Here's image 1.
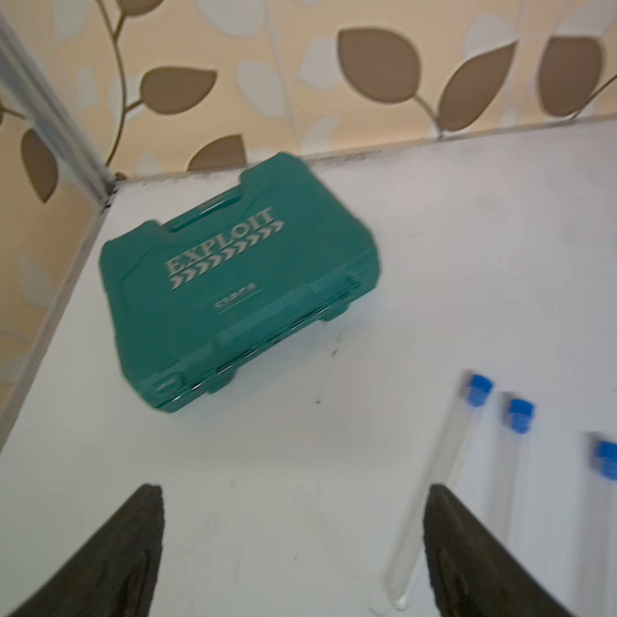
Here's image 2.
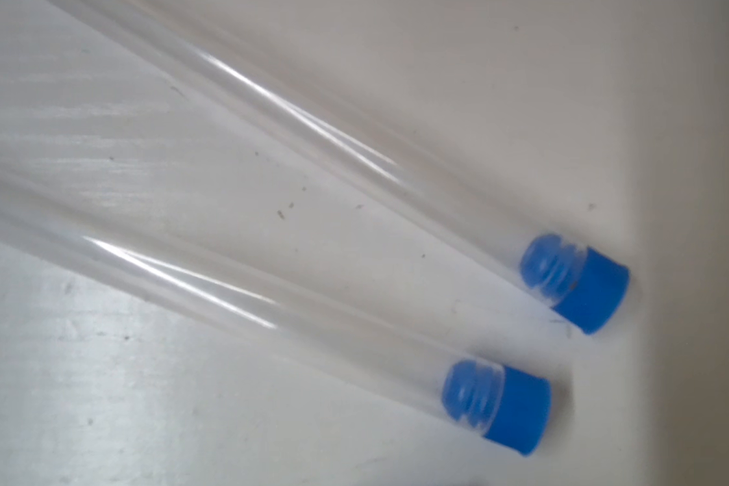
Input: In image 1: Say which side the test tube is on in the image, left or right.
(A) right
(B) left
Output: (A)
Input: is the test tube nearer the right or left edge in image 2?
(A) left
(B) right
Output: (B)
